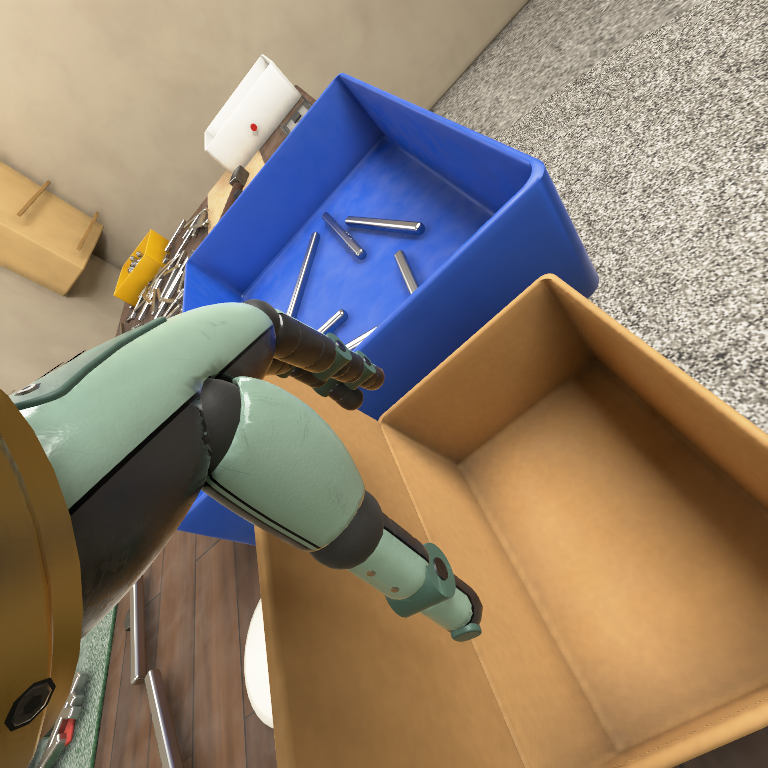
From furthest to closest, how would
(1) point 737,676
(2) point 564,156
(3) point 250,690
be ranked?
1. (2) point 564,156
2. (3) point 250,690
3. (1) point 737,676

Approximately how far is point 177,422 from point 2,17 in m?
2.625

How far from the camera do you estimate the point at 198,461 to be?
0.067 meters

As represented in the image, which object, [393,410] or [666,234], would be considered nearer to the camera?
[393,410]

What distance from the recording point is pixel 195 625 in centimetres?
53.9

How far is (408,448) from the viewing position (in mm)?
313

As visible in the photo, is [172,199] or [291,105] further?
[172,199]

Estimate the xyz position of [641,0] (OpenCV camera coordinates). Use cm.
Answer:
(100.3, -149.4, 160.7)

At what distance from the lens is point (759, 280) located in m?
0.939

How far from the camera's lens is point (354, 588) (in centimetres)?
16.2

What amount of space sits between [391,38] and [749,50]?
1551 mm

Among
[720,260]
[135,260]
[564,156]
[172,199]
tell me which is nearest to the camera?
[720,260]

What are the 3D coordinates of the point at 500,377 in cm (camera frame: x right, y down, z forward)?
(9.0, -0.5, 31.8)

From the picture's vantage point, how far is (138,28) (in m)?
1.783

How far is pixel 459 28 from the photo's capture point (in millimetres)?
2138

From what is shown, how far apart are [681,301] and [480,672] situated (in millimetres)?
1143

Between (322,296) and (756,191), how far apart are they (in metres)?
1.135

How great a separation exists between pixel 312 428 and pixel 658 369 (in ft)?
0.645

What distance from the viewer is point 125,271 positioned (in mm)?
1752

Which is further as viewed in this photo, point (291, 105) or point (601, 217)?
point (291, 105)

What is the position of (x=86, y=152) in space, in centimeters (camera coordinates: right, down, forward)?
(-143.9, -112.0, 199.5)

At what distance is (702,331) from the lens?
0.968 m

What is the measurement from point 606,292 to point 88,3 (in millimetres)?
2318
